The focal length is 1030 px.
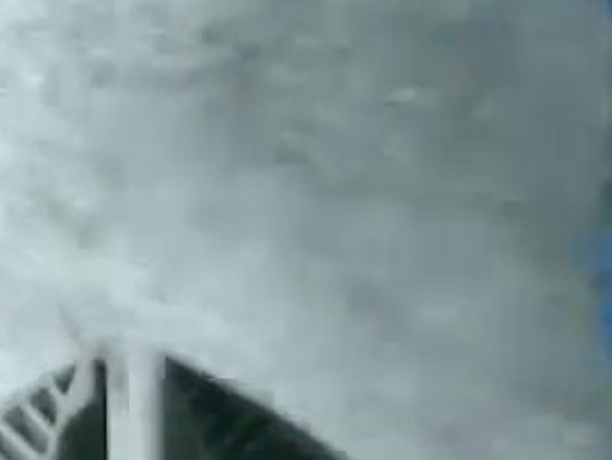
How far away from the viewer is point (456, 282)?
18.7 centimetres

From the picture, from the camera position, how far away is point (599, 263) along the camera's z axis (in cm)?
18.9

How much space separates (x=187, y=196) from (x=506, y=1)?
0.206 ft

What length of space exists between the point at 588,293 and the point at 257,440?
94 millimetres

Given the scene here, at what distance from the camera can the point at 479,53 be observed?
0.178 m

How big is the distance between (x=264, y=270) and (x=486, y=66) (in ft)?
0.169

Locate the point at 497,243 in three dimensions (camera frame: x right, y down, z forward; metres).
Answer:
(0.033, 0.002, 0.186)

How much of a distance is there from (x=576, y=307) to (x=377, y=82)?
5.4 centimetres

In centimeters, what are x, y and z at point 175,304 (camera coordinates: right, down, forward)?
(-2.3, 1.3, 18.3)

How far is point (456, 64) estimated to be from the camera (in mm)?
178

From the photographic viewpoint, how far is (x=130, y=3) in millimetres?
172

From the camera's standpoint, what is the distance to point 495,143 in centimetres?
18.2

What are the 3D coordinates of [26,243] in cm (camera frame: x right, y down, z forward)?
(-5.0, 0.3, 17.9)

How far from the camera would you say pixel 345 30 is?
0.175m

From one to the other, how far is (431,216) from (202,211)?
0.131ft

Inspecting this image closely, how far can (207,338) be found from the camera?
0.185 m

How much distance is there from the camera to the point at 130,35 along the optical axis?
17.3 cm

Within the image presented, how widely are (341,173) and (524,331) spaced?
0.144 ft
